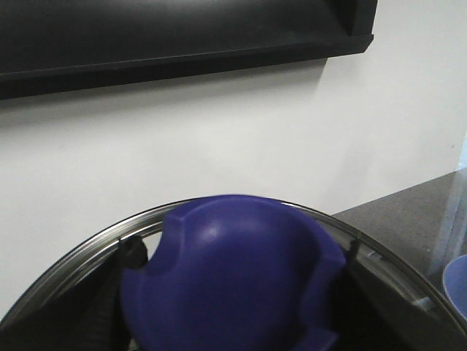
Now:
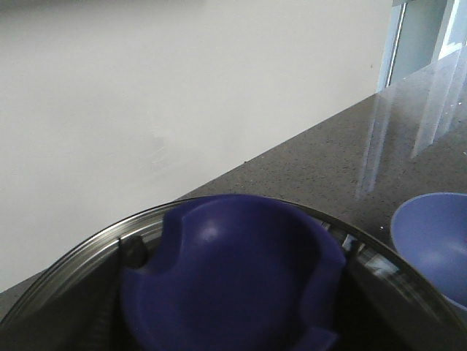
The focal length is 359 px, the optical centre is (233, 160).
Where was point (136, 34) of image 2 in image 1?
[263, 115]
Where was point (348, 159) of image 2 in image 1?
[421, 226]
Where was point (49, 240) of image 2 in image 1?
hidden
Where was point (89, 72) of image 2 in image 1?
[229, 139]
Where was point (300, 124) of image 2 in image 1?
[379, 190]
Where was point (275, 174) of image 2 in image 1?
hidden
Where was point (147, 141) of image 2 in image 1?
[256, 189]
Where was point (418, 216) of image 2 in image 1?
out of view
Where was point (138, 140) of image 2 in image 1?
[250, 188]
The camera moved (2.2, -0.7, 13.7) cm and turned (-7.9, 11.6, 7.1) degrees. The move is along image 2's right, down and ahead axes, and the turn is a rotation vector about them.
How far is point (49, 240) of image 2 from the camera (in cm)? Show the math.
In image 1: hidden, so can't triangulate
Depth ≈ 38.5 cm
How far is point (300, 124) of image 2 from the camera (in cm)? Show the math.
In image 1: (379, 190)
Lens distortion: small
Corrected for the turn = (379, 190) rotated by (7.9, -11.6, -7.1) degrees = (299, 127)
Parallax in y = 127 - 124 = 3 px, too small to triangulate
Depth ≈ 61.1 cm
